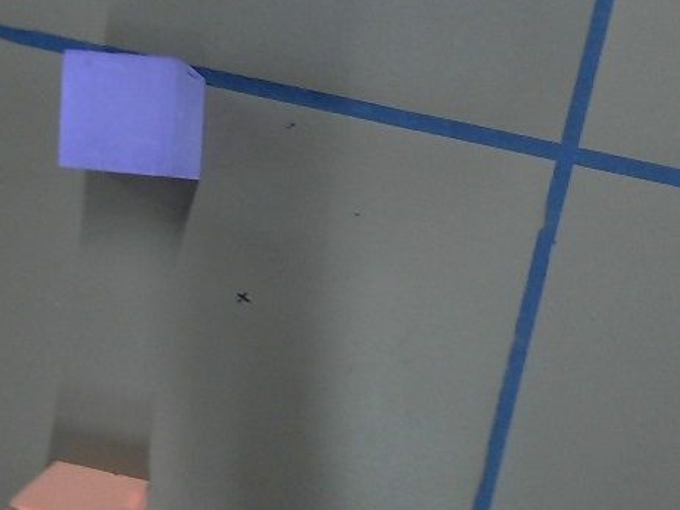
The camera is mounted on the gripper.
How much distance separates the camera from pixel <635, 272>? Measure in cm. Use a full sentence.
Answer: Pixel <635, 272> lies at roughly 40.1 cm from the camera.
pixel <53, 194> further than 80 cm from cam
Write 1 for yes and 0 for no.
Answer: 0
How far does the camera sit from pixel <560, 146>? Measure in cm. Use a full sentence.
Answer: In camera coordinates, pixel <560, 146> has a depth of 39.7 cm.
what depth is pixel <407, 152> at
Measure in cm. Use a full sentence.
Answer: Judging by eye, pixel <407, 152> is 40.0 cm from the camera.
